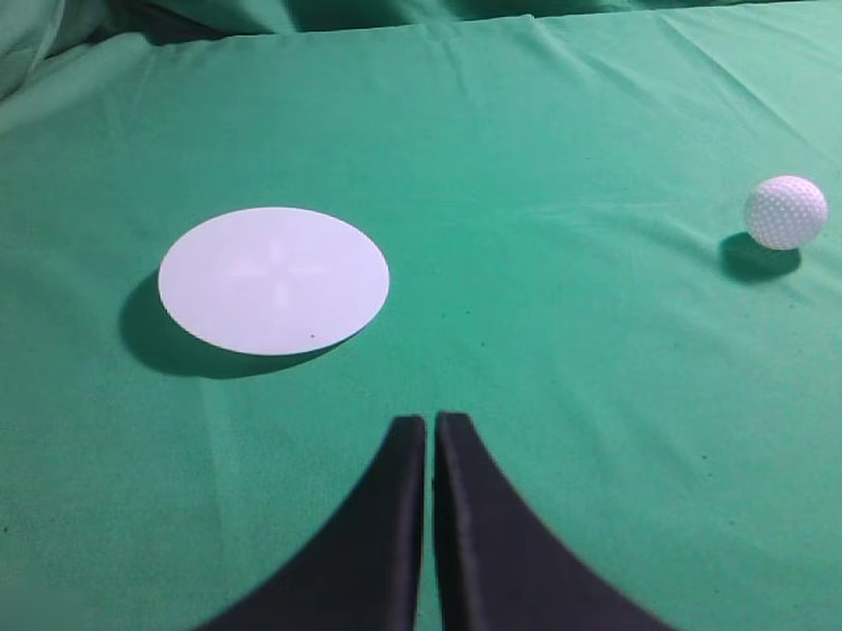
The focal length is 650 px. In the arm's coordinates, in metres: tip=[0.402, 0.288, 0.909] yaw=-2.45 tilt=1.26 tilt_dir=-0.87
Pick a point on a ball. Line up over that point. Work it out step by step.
Ball: at (786, 213)
Going straight down, the gripper lands: below the image
Error right in the image ≈ 0.182 m
Error up in the image ≈ 0.215 m
Image right, in the arm's axes = (cos(yaw), sin(yaw)) = (cos(-2.45), sin(-2.45)) = (-0.770, -0.638)
Image up, in the arm's axes = (-sin(yaw), cos(yaw)) = (0.638, -0.770)
Move = error right · image right + error up · image up = 0.182 · (-0.770, -0.638) + 0.215 · (0.638, -0.770) = (-0.003, -0.282) m
New position = tip + move = (0.402, 0.288) + (-0.003, -0.282) = (0.399, 0.006) m
Length of the move = √((-0.003)² + (-0.282)²) = 0.282 m
Lined up already (within 0.02 m)? 0.282 ≥ 0.02, so no
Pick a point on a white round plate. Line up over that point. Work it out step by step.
White round plate: at (272, 280)
Going straight down, the gripper lands: below the image
Error right in the image ≈ -0.085 m
Error up in the image ≈ 0.198 m
Image right, in the arm's axes = (cos(yaw), sin(yaw)) = (cos(-2.45), sin(-2.45)) = (-0.770, -0.638)
Image up, in the arm's axes = (-sin(yaw), cos(yaw)) = (0.638, -0.770)
Move = error right · image right + error up · image up = -0.085 · (-0.770, -0.638) + 0.198 · (0.638, -0.770) = (0.192, -0.098) m
New position = tip + move = (0.402, 0.288) + (0.192, -0.098) = (0.594, 0.190) m
Length of the move = √(0.192² + (-0.098)²) = 0.216 m
Lined up already (within 0.02 m)? 0.216 ≥ 0.02, so no
